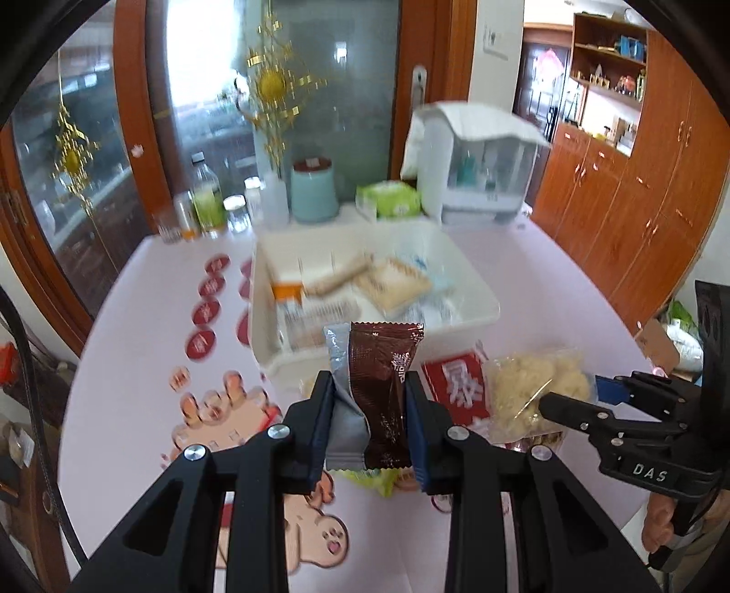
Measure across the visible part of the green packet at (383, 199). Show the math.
Physical size ~ 16.0 cm
Endpoints: (355, 203), (421, 196)
Apparent size = sqrt((421 - 355)**2 + (203 - 196)**2) = 66 px
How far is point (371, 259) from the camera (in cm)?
47.0
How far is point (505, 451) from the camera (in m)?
0.071
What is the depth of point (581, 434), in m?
0.294
